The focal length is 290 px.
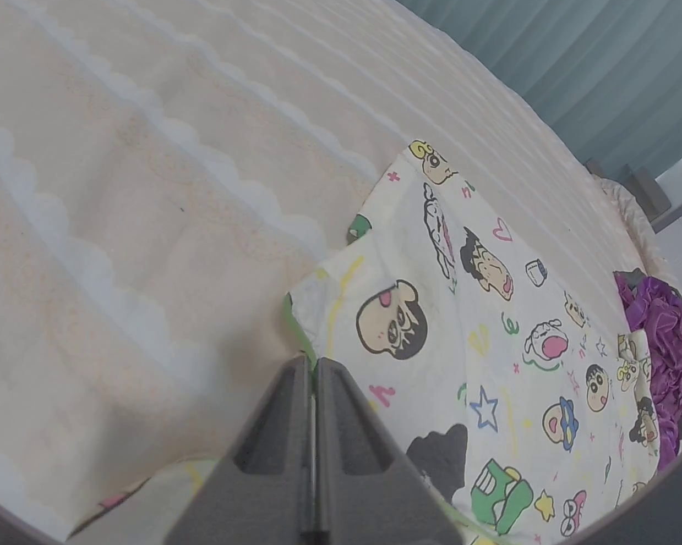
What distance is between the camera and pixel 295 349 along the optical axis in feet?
0.365

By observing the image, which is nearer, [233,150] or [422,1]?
[233,150]

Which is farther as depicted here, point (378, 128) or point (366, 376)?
point (378, 128)

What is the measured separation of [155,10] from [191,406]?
294mm

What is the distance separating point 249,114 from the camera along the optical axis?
0.150m

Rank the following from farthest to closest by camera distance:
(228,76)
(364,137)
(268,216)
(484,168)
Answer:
(484,168), (364,137), (228,76), (268,216)

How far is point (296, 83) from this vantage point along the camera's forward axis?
7.36 inches

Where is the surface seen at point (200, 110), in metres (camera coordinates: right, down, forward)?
(-0.080, -0.091, 0.133)

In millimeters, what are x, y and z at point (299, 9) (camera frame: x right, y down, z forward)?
(-48, -340, 270)

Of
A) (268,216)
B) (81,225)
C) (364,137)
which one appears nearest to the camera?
(81,225)

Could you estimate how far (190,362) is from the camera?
3.61 inches

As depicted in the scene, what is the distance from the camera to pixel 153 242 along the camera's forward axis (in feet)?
0.323

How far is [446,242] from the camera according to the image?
0.168 m

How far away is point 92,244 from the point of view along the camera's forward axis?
8.5 centimetres

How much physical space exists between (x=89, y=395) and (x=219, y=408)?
0.043m

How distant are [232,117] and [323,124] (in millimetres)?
66

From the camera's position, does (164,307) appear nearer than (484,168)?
Yes

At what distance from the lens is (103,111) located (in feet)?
0.331

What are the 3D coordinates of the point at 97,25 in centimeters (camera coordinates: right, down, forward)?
(-18.1, -17.6, 11.3)

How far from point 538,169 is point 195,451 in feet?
1.907

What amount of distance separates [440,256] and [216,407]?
0.430ft

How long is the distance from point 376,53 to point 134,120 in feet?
1.071

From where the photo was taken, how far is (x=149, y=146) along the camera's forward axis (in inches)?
4.32
